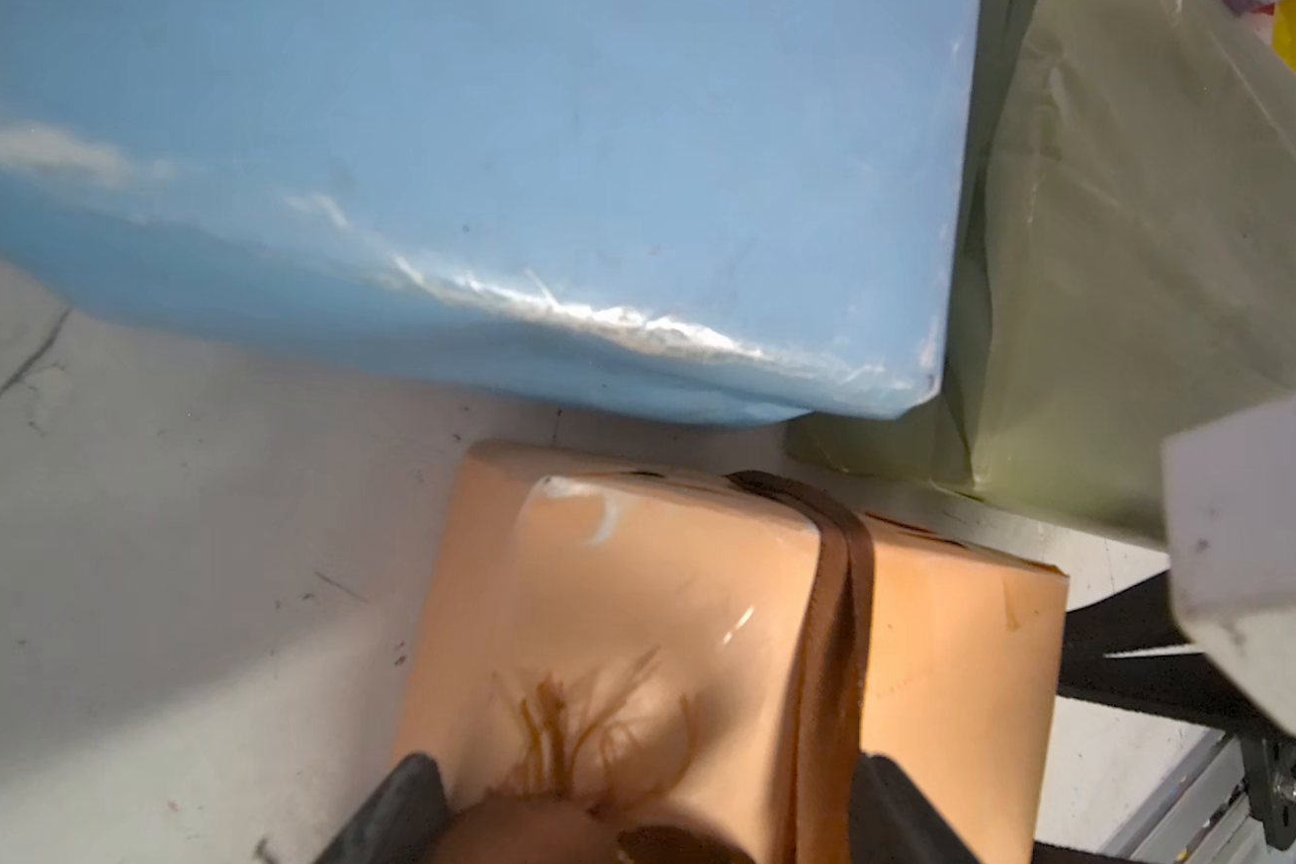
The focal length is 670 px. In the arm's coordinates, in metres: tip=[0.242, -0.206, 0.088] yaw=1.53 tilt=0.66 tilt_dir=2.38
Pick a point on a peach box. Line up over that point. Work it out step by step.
Peach box: pixel (652, 570)
Going straight down, the gripper lands at: (661, 793)
Gap right in the picture ≈ -0.004 m
Gap up in the picture ≈ 0.031 m
Picture right, in the arm's axes = (cos(yaw), sin(yaw)) = (cos(1.53), sin(1.53)) = (0.041, 0.999)
Picture up, in the arm's axes = (-sin(yaw), cos(yaw)) = (-0.999, 0.041)
Move = gap right × picture right + gap up × picture up = -0.004 × (0.041, 0.999) + 0.031 × (-0.999, 0.041) = (-0.031, -0.003) m
New position = tip + move = (0.242, -0.206) + (-0.031, -0.003) = (0.211, -0.209) m
Distance to move = √((-0.031)² + (-0.003)²) = 0.031 m
Lined up before the move (within 0.02 m)? 0.031 ≥ 0.02, so no
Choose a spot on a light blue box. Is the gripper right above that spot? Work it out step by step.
Light blue box: pixel (445, 91)
Going straight down, the gripper lands at: (661, 793)
Gap right in the picture ≈ -0.031 m
Gap up in the picture ≈ 0.084 m
Picture right, in the arm's axes = (cos(yaw), sin(yaw)) = (cos(1.53), sin(1.53)) = (0.041, 0.999)
Picture up, in the arm's axes = (-sin(yaw), cos(yaw)) = (-0.999, 0.041)
Move = gap right × picture right + gap up × picture up = -0.031 × (0.041, 0.999) + 0.084 × (-0.999, 0.041) = (-0.085, -0.028) m
New position = tip + move = (0.242, -0.206) + (-0.085, -0.028) = (0.157, -0.234) m
Distance to move = √((-0.085)² + (-0.028)²) = 0.089 m
Lined up (within 0.02 m)? 0.089 ≥ 0.02, so no
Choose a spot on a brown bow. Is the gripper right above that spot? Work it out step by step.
Brown bow: pixel (539, 857)
Going straight down, the gripper lands at: (661, 793)
Gap right in the picture ≈ -0.021 m
Gap up in the picture ≈ 0.003 m
Picture right, in the arm's axes = (cos(yaw), sin(yaw)) = (cos(1.53), sin(1.53)) = (0.041, 0.999)
Picture up, in the arm's axes = (-sin(yaw), cos(yaw)) = (-0.999, 0.041)
Move = gap right × picture right + gap up × picture up = -0.021 × (0.041, 0.999) + 0.003 × (-0.999, 0.041) = (-0.004, -0.021) m
New position = tip + move = (0.242, -0.206) + (-0.004, -0.021) = (0.238, -0.227) m
Distance to move = √((-0.004)² + (-0.021)²) = 0.021 m
Lined up (within 0.02 m)? 0.021 ≥ 0.02, so no
